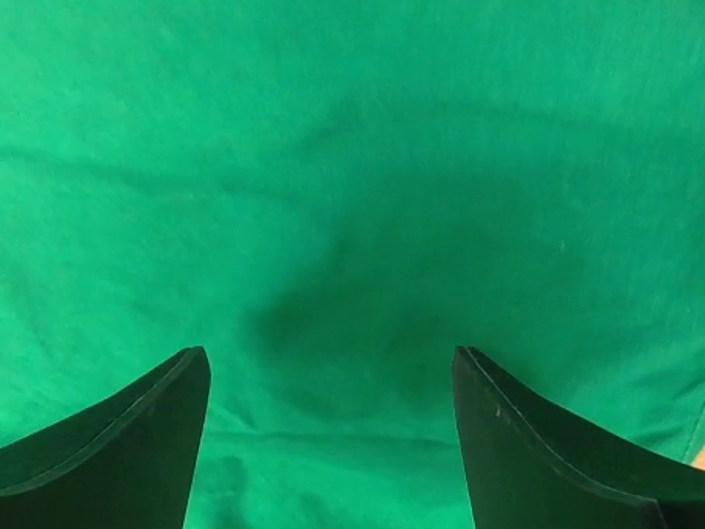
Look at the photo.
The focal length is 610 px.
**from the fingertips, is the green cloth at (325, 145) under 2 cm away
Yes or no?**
No

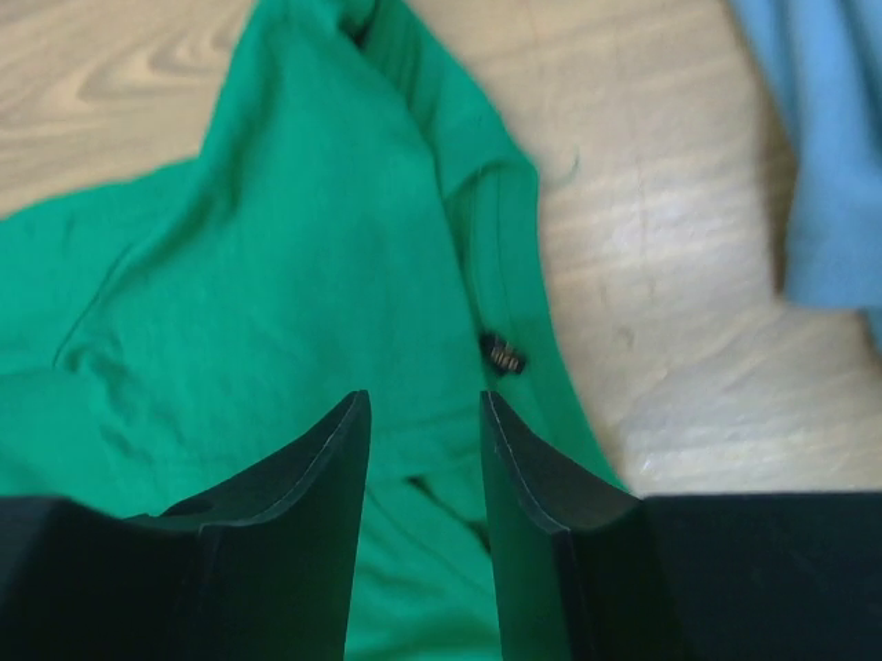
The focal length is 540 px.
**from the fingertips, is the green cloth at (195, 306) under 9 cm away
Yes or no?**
No

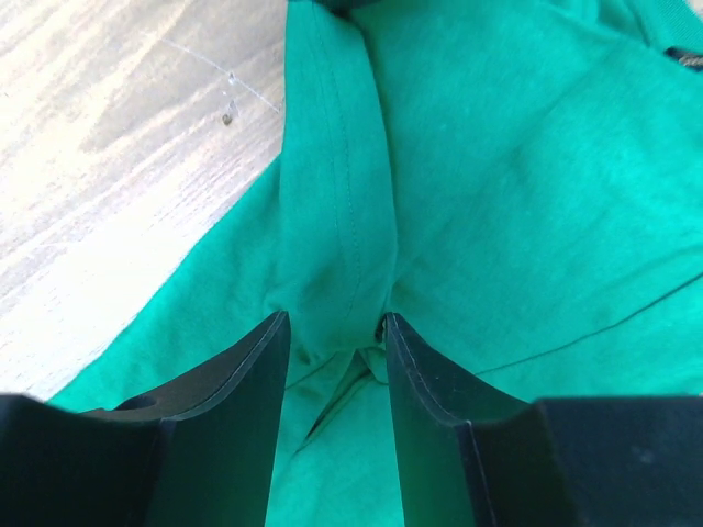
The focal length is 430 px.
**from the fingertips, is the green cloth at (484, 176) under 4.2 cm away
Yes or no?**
No

